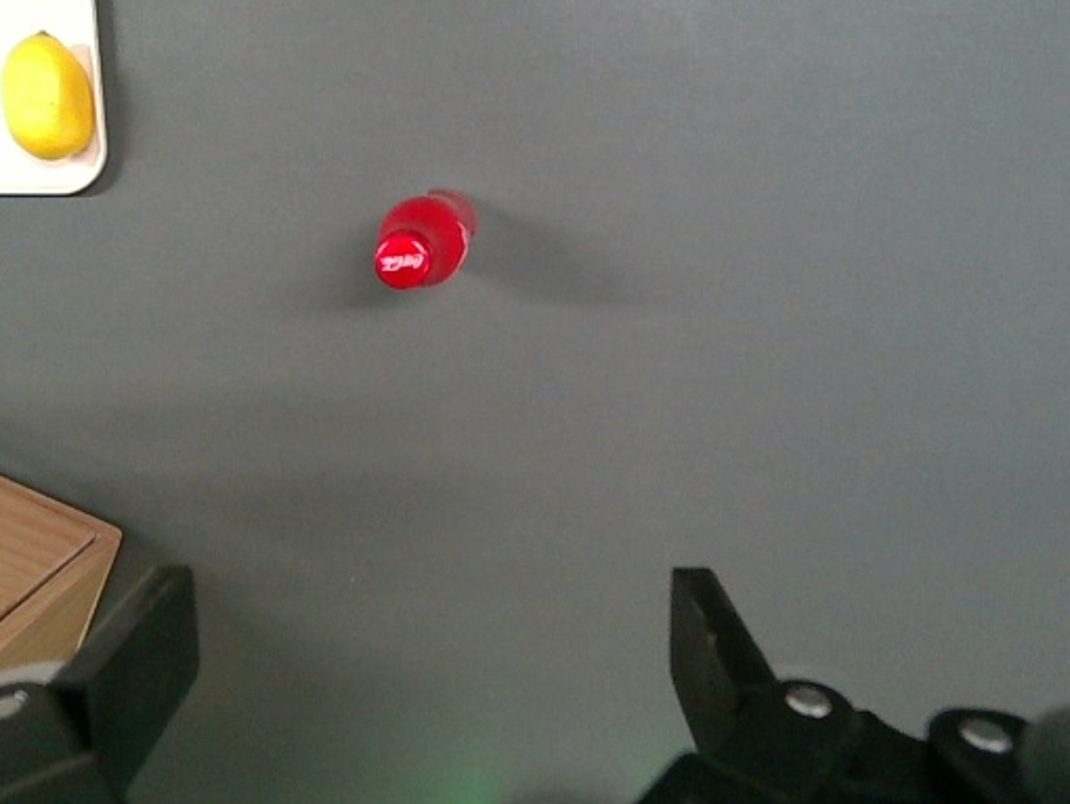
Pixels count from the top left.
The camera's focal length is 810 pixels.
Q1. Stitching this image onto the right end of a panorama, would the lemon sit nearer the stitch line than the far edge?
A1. yes

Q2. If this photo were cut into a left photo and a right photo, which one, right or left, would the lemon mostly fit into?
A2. left

